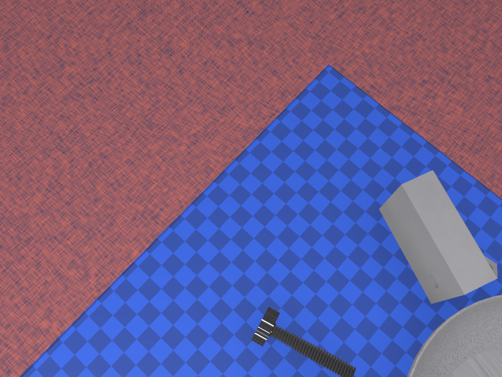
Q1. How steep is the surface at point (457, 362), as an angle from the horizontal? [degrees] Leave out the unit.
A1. 31

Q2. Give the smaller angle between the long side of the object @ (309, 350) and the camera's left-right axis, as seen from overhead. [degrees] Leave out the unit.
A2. 28

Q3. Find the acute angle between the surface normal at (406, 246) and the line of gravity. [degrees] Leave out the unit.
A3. 90

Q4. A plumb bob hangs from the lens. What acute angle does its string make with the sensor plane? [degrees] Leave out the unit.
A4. 72

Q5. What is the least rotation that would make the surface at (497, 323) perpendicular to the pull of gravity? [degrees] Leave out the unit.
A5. 41

